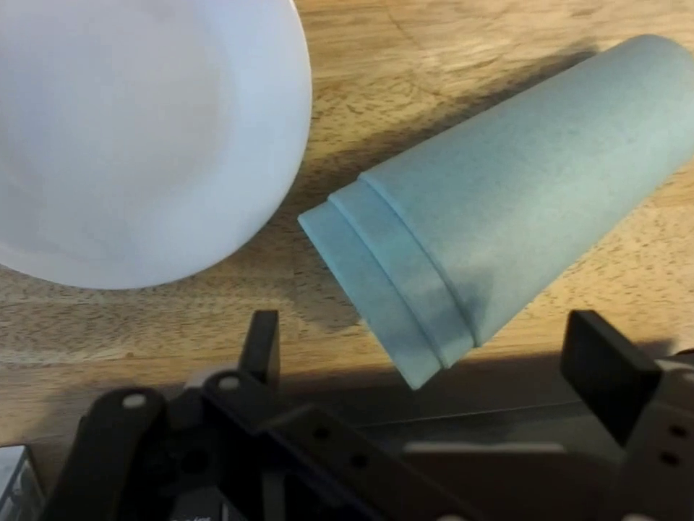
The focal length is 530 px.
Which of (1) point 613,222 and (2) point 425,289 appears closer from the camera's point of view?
(2) point 425,289

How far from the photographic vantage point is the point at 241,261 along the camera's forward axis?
0.262 meters

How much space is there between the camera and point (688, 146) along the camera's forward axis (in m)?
0.213

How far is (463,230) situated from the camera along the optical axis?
189 millimetres

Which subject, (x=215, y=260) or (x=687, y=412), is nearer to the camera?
(x=687, y=412)

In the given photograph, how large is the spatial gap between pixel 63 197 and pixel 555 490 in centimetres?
21.9

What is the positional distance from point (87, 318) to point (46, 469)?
112 mm

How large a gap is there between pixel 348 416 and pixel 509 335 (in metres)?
0.111

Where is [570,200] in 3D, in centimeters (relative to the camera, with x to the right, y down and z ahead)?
(8.1, -2.2, 19.8)

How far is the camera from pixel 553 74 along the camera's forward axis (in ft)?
0.810

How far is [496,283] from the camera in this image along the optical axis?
0.195 metres

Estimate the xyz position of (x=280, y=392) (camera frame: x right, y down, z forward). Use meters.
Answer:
(-0.039, 0.076, 0.304)

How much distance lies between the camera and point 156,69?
0.697 feet

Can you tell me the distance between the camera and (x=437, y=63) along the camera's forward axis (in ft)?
0.770

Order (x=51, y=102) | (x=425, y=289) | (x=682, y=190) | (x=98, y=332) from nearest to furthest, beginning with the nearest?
(x=425, y=289) < (x=51, y=102) < (x=98, y=332) < (x=682, y=190)

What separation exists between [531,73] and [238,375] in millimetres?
200

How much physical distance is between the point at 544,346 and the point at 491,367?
3.4 cm

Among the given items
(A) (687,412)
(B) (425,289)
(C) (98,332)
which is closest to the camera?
(A) (687,412)

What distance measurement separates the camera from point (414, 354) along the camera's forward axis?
0.194 meters

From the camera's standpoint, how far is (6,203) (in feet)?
0.722

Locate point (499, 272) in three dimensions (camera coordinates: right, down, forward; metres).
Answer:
(0.055, 0.004, 0.194)

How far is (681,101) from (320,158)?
0.143 meters
